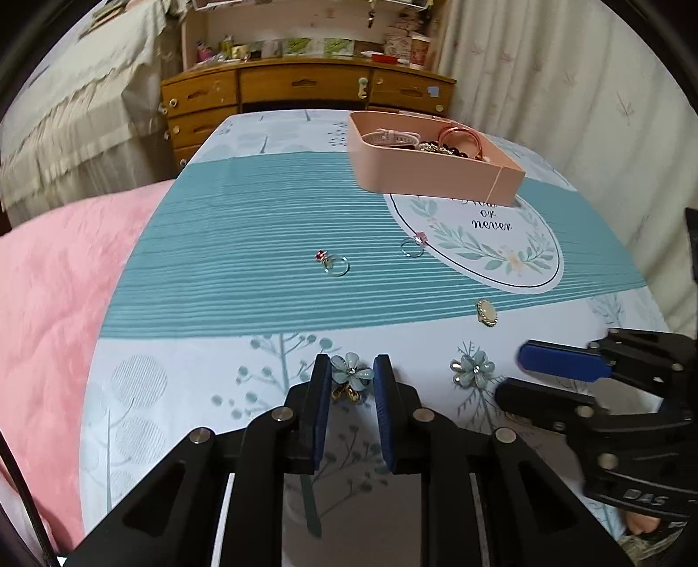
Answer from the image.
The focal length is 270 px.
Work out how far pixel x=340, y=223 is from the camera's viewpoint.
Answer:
20.7 centimetres
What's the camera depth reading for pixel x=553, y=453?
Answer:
10.3 centimetres
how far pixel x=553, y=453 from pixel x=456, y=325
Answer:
11.0 centimetres
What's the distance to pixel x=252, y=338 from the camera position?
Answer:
14.0 centimetres
